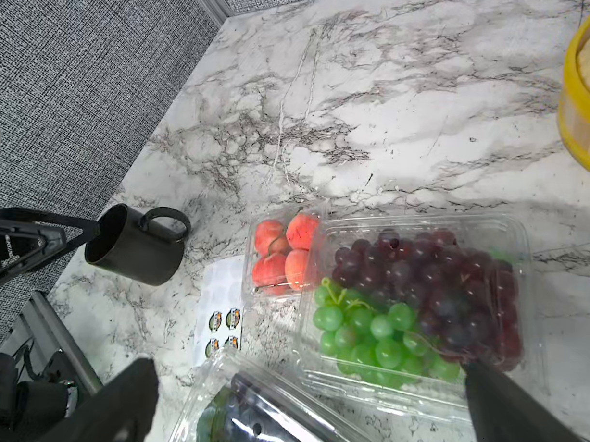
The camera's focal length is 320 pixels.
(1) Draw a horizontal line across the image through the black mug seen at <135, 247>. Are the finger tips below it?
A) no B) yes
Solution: B) yes
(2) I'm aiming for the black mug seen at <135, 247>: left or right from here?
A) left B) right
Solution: A) left
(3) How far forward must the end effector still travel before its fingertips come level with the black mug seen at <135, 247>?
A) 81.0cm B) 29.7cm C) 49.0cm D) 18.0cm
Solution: B) 29.7cm
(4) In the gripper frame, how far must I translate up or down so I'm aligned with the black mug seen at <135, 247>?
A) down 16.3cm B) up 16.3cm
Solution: A) down 16.3cm
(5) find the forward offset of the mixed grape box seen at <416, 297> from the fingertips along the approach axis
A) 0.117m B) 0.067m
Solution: A) 0.117m
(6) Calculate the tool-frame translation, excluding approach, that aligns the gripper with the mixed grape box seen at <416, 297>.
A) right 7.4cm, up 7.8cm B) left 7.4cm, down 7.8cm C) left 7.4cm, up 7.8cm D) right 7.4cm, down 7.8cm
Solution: D) right 7.4cm, down 7.8cm
